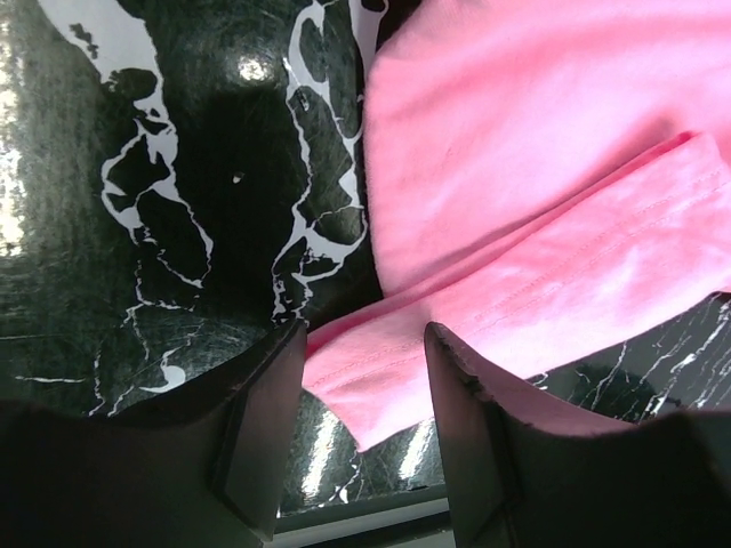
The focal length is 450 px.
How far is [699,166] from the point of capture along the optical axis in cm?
16.3

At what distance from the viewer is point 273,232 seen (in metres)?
0.132

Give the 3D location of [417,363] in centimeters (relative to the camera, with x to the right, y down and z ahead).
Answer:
(1.8, 3.1, 16.4)

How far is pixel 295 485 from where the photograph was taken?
0.625 ft

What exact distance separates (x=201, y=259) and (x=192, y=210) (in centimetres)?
1.5

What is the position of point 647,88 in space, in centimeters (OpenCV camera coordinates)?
(9.7, -6.6, 15.2)

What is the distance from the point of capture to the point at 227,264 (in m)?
0.131

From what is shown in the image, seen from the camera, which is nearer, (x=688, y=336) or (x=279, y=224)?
(x=279, y=224)

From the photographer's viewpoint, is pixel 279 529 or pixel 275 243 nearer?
pixel 275 243

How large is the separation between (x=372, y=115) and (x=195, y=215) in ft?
0.183

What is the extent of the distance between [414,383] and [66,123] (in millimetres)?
133

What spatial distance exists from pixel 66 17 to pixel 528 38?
0.115m

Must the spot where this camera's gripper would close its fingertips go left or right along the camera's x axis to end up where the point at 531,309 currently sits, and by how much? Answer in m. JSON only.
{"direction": "right", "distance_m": 0.062}

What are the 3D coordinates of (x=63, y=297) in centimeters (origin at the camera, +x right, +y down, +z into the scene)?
(-8.0, 0.5, 11.6)

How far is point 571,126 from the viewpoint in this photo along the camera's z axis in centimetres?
14.9

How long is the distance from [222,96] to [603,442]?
0.108 metres

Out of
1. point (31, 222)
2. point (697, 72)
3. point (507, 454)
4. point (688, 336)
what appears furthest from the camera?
point (688, 336)

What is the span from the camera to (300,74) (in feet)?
0.376

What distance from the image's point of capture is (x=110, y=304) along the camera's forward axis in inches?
4.80

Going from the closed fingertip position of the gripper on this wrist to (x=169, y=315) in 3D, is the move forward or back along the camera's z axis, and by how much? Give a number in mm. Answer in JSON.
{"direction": "back", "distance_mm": 18}

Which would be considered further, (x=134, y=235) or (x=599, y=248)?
(x=599, y=248)

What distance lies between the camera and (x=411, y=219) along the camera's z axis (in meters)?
0.145

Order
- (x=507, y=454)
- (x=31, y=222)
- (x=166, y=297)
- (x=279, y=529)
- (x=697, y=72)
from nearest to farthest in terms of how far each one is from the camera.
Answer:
(x=507, y=454), (x=31, y=222), (x=166, y=297), (x=697, y=72), (x=279, y=529)

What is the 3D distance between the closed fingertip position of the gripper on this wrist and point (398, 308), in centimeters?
1.6

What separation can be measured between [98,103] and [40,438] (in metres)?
0.088

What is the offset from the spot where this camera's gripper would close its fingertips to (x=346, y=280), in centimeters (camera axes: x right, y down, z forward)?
(-0.5, -1.9, 0.2)

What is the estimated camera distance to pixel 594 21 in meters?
0.132
